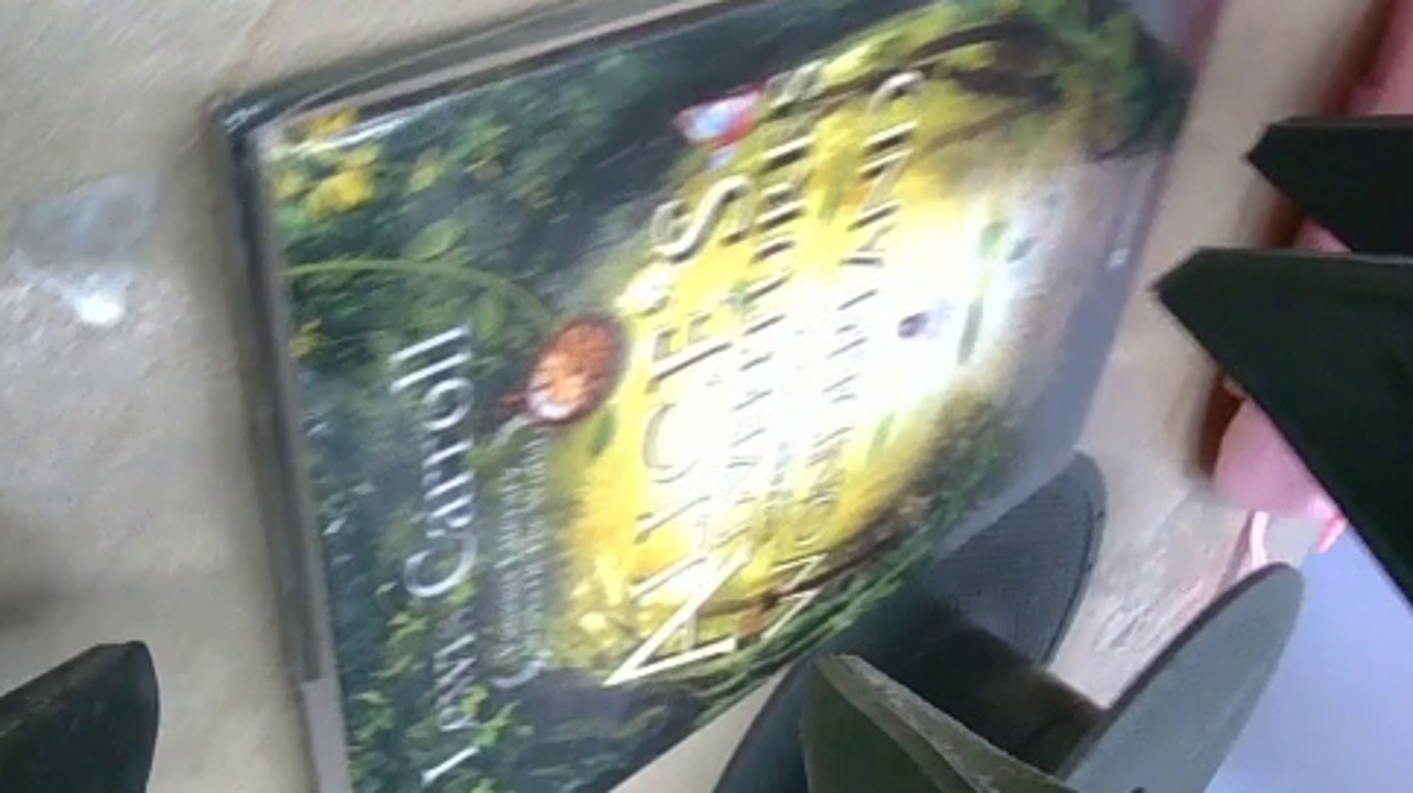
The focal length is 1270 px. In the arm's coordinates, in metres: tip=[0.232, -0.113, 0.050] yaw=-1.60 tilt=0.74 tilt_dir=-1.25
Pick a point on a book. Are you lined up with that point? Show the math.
Book: pixel (691, 241)
Going straight down, the gripper lands at: (349, 562)
Offset right in the picture ≈ 0.058 m
Offset up in the picture ≈ 0.029 m
Picture right, in the arm's axes = (cos(yaw), sin(yaw)) = (cos(-1.60), sin(-1.60)) = (-0.029, -1.000)
Picture up, in the arm's axes = (-sin(yaw), cos(yaw)) = (1.000, -0.029)
Move = offset right × picture right + offset up × picture up = 0.058 × (-0.029, -1.000) + 0.029 × (1.000, -0.029) = (0.027, -0.059) m
Target = tip + move = (0.232, -0.113) + (0.027, -0.059) = (0.259, -0.172) m
Distance to move = √(0.027² + (-0.059)²) = 0.065 m
Lined up (within 0.02 m)? 0.065 ≥ 0.02, so no
